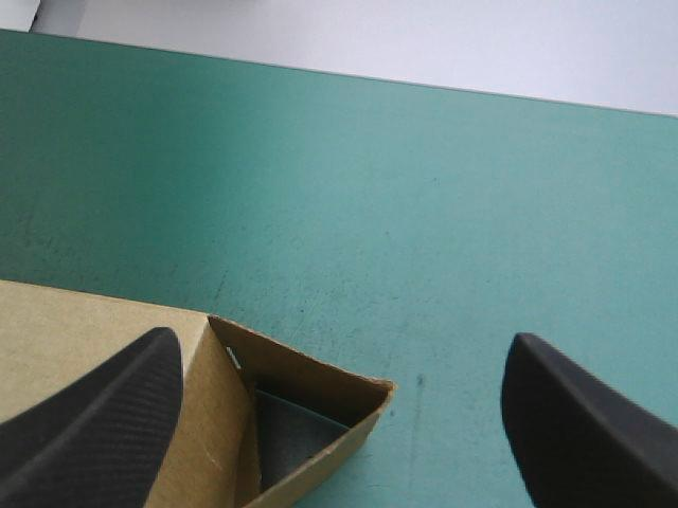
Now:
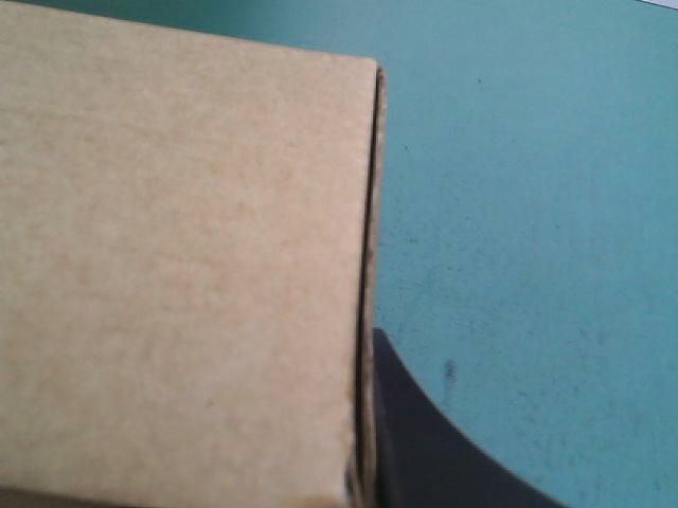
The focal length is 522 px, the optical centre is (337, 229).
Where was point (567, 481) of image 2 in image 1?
[493, 442]
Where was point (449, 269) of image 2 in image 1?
[419, 315]
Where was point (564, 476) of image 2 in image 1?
[491, 440]
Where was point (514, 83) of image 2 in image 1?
[460, 177]
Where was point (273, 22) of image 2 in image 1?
[293, 150]
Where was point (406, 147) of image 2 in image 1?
[387, 233]
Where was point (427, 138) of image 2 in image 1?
[401, 225]
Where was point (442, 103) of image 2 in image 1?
[410, 198]
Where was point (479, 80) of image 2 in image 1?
[436, 178]
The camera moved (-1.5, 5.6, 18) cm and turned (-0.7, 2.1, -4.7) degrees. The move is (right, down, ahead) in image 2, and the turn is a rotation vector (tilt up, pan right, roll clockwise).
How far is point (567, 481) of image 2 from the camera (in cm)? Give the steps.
Match in image 1: (493, 442)
Lens distortion: small
Corrected for the turn = (493, 442) rotated by (0.7, -2.1, 4.7) degrees = (454, 444)
Shift in x = 454 - 567 = -113 px
Pixels from centre = 454 - 337 = 117 px
Depth = (focal length * move right - pixels from centre * move ahead) / shift = (522 * (-1.5) - 117 * 18) / (-113) = (-783 - 2106) / (-113) = -2889 / (-113) = 25.6 cm
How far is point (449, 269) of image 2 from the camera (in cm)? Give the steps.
Match in image 1: (419, 315)
Lens distortion: small
Corrected for the turn = (419, 315) rotated by (0.7, -2.1, 4.7) degrees = (392, 314)
Shift in x = 392 - 449 = -57 px
Pixels from centre = 392 - 337 = 55 px
Depth = (focal length * move right - pixels from centre * move ahead) / shift = (522 * (-1.5) - 55 * 18) / (-57) = (-783 - 990) / (-57) = -1773 / (-57) = 31.1 cm
